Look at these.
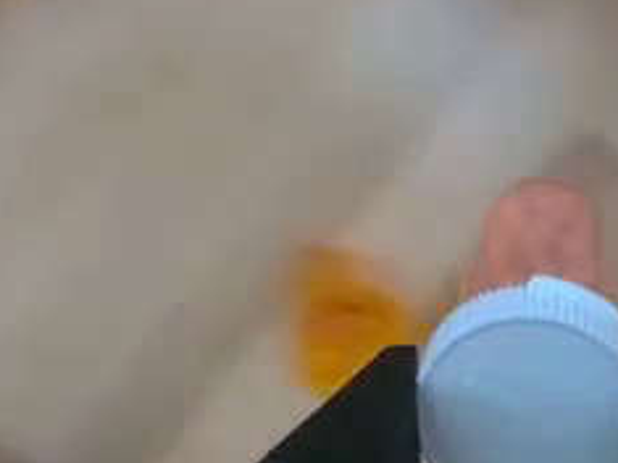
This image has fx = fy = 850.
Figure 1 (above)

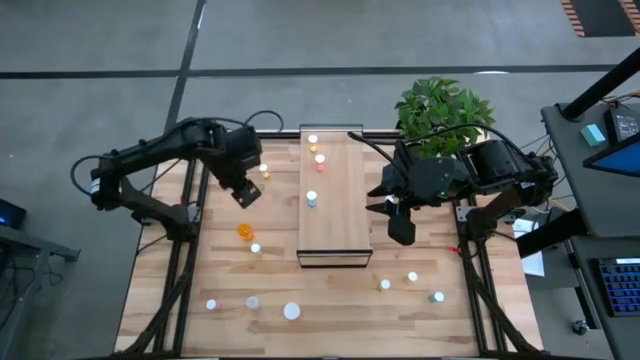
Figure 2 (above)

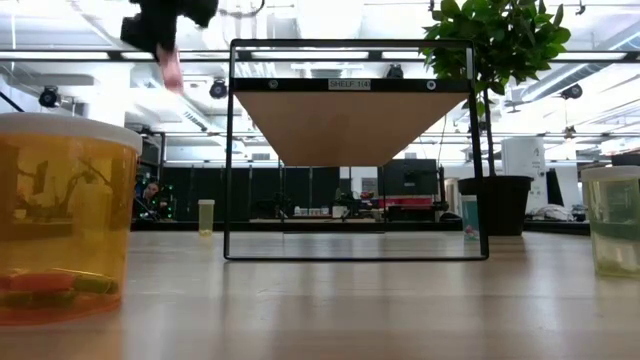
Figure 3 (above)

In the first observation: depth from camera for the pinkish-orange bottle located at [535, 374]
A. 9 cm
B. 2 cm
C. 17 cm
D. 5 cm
A
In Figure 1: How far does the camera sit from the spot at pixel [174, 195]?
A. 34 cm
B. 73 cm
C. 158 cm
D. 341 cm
A
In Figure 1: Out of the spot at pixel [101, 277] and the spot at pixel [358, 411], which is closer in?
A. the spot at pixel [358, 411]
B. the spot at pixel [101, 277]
A
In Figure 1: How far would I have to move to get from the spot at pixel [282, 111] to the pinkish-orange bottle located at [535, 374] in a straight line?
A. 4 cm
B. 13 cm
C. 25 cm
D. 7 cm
C
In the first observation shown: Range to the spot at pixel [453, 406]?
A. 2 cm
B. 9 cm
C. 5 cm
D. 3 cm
B
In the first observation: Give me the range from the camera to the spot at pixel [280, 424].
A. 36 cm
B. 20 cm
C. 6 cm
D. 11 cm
A
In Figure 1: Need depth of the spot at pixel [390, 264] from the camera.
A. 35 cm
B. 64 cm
A
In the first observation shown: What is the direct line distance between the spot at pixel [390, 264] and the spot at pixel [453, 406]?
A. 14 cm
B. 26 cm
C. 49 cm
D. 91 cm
B
